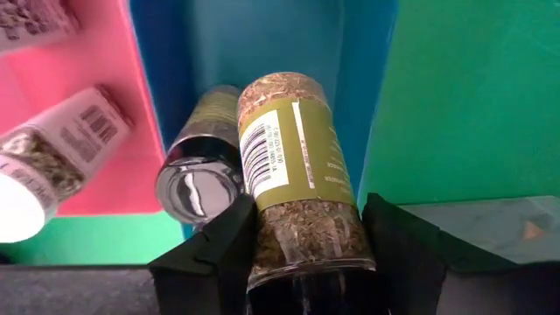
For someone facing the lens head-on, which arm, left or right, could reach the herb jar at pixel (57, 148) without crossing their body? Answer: Right
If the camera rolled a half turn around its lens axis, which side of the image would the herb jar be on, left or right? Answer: Right
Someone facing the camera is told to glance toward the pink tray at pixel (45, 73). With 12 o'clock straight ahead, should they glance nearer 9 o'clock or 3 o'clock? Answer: 3 o'clock
